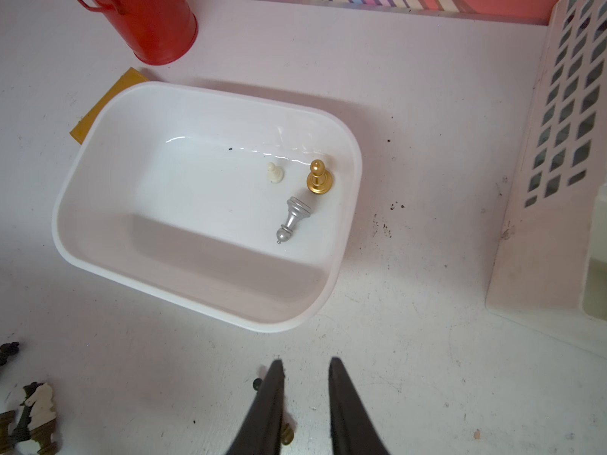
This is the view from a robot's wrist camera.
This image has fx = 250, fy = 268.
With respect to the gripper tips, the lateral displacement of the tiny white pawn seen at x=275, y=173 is 1.4 inches left.
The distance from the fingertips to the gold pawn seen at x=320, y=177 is 7.0 inches.
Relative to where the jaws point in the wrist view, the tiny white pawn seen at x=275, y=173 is 0.7 inches up.
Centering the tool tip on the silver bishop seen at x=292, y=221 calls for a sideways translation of 0.7 inches left.
